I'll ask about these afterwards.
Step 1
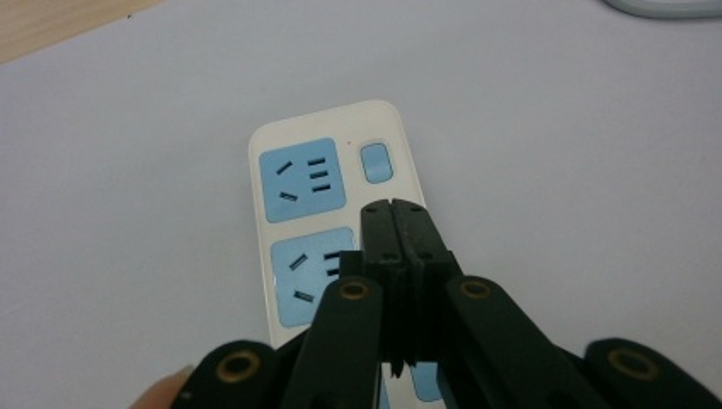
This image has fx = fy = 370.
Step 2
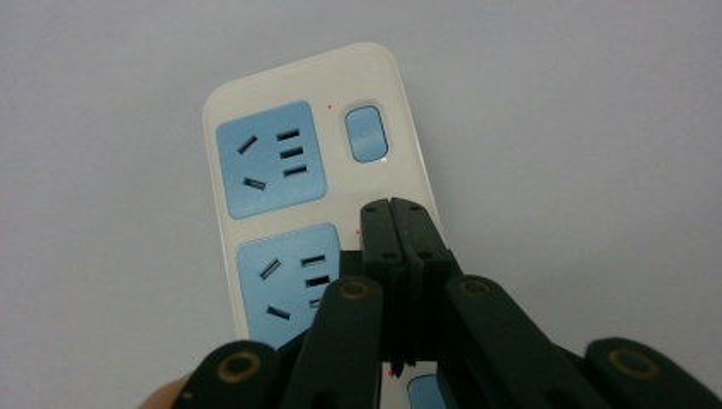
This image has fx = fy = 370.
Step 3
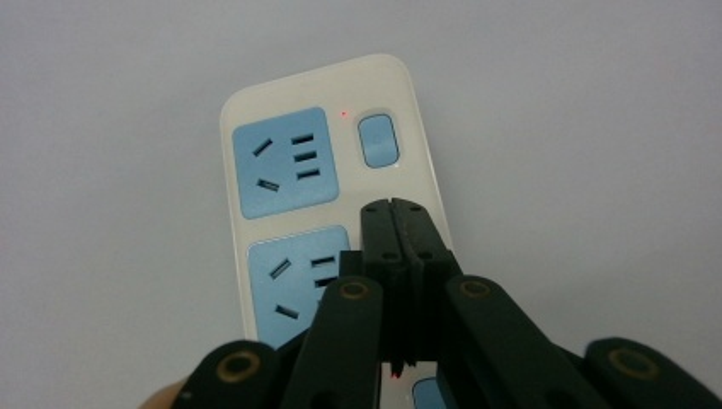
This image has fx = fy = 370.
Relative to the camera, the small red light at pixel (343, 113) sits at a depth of 13 cm.
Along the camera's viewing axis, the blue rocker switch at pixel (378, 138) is 12 cm out.
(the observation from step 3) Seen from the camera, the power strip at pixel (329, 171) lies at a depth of 12 cm.
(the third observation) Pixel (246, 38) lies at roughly 17 cm from the camera.
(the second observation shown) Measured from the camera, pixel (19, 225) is 17 cm away.
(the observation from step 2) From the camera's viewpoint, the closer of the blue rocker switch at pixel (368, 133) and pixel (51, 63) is the blue rocker switch at pixel (368, 133).
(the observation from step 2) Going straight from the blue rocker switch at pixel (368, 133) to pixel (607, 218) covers 9 cm.
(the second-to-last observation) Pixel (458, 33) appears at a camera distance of 15 cm.
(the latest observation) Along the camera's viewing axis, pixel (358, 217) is 12 cm out.
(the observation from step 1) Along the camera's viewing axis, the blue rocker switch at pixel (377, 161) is 16 cm out.
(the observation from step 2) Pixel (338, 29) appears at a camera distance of 16 cm.
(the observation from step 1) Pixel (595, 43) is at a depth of 21 cm.
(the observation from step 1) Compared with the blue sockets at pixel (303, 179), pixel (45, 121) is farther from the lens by 6 cm.
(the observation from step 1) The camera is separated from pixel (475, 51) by 21 cm.
